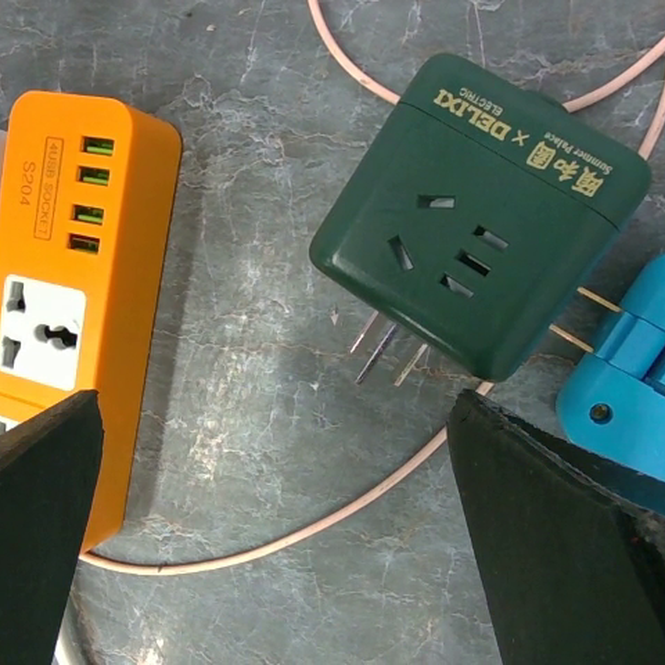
Q: Panning which way, left or right, would bring the orange power strip through the centre of the view before it exits?
A: Left
Q: If a pan meant to centre the green adapter went the wrong way, which edge of the view would the green adapter drift toward, right or left?
A: Right
Q: From the camera's view, to catch the orange power strip before it topples sideways into the green adapter, put the support on its left or right side?
A: Right
Q: If something moved straight from the lens to each object at the same pace, which trip, to the orange power strip or the green adapter, would be slower?
A: The orange power strip
